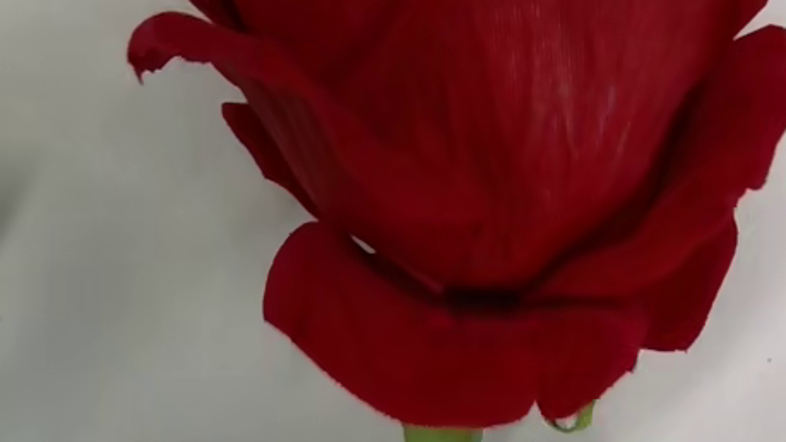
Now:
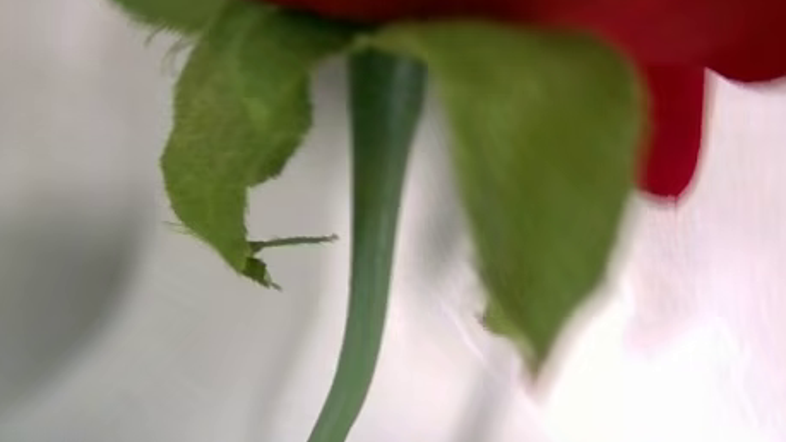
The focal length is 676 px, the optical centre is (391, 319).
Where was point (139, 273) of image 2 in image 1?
[13, 214]
